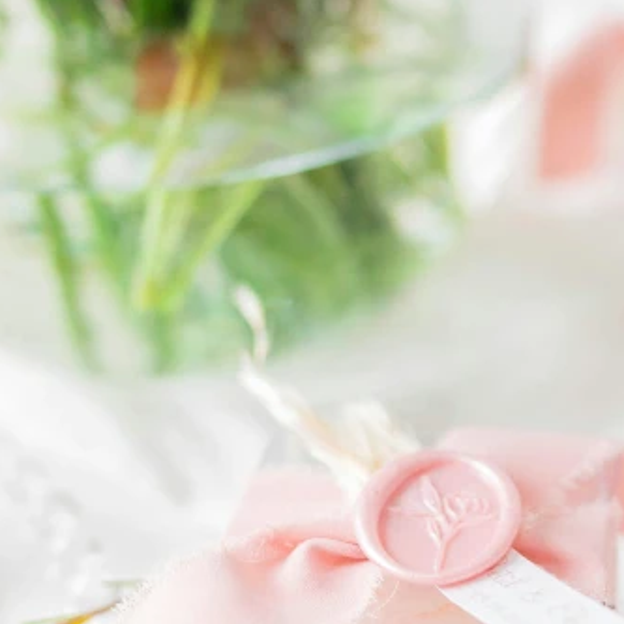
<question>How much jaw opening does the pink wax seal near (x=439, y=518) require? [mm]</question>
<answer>25 millimeters.</answer>
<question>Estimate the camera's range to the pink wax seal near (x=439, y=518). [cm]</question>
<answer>34.7 centimeters.</answer>
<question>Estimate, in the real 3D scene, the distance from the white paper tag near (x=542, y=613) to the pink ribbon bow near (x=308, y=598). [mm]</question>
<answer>36 millimeters.</answer>
